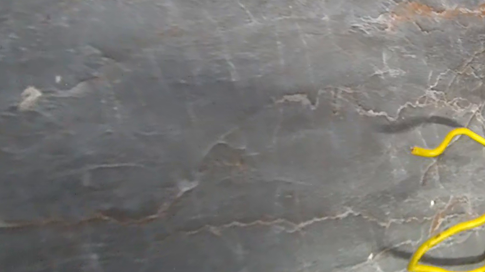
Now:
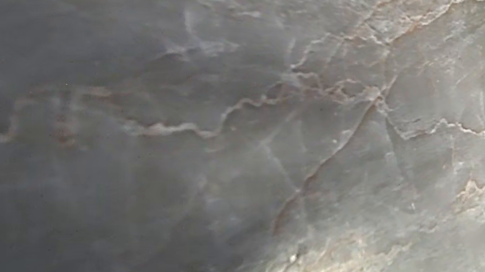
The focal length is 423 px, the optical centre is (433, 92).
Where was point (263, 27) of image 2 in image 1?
[416, 63]
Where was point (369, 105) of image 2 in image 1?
[472, 114]
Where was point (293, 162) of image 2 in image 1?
[431, 143]
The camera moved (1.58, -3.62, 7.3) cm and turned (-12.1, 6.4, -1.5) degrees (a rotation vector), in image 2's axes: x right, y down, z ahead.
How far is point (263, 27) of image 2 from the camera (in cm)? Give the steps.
Same point in image 1: (416, 63)
Lens distortion: small
Without the rotation = (416, 63) rotated by (12.1, -6.4, 1.5) degrees = (369, -32)
Shift in x = 369 − 263 = 106 px
Pixels from centre = 369 − 433 = -64 px
Depth = (focal length × move right − pixels from centre × move ahead) / shift = (423 × 1.58 − (-64) × 7.3) / 106 = (668.34 − (-467.2)) / 106 = 1135.54 / 106 = 10.7 cm
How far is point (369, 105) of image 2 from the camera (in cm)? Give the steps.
Same point in image 1: (472, 114)
Lens distortion: small
Without the rotation = (472, 114) rotated by (12.1, -6.4, 1.5) degrees = (425, 24)
Shift in y = 24 − 105 = -81 px
Pixels from centre = 24 − 92 = -68 px
Depth = (focal length × move down − pixels from centre × move ahead) / shift = (423 × (-3.62) − (-68) × 7.3) / (-81) = (-1531.26 − (-496.4)) / (-81) = -1034.86 / (-81) = 12.8 cm
